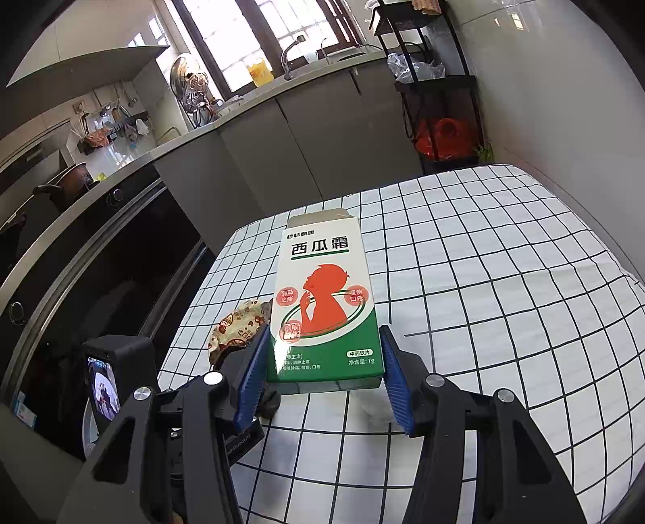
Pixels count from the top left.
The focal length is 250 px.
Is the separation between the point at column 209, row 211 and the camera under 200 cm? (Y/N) Y
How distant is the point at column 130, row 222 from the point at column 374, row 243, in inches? roughly 28.3 in
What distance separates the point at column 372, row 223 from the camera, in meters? roughly 0.390 m
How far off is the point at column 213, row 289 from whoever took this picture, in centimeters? roughly 44.2 cm
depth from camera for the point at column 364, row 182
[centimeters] roughly 115.5 cm
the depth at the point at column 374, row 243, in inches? roughly 13.8 in
